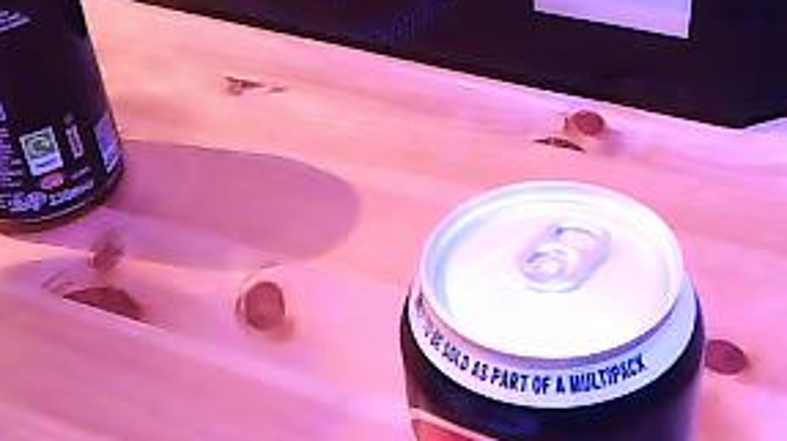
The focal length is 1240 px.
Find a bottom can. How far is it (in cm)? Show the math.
Pixel: (552, 316)
Edge pixels: (409, 404), (693, 434)
Apparent size = √((693 − 409)² + (434 − 404)²) = 286 px
Physical size ≈ 6.0 cm
Distance from the camera = focal length × physical size / apparent size = 1240 × 6.0 / 286 = 26.0 cm
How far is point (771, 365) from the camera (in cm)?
38.0
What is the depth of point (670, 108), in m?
0.478
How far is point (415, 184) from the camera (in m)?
0.464
